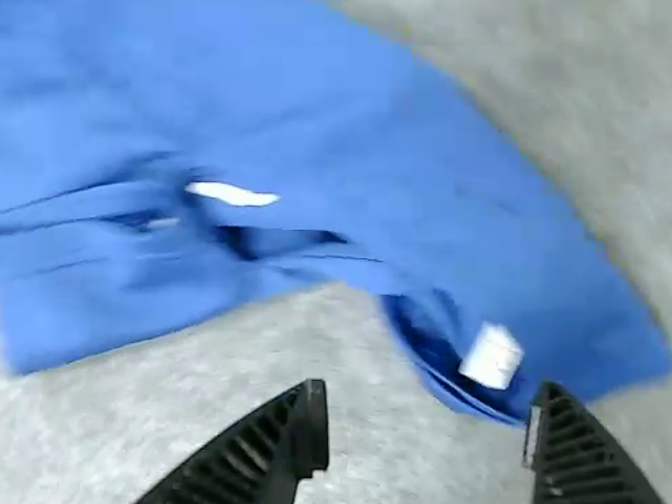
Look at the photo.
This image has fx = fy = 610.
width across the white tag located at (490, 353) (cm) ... 2.1
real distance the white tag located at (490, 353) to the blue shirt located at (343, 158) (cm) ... 10.5
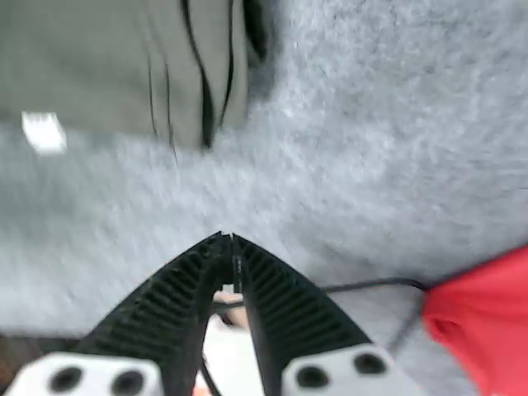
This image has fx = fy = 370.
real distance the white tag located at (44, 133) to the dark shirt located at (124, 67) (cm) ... 5.5
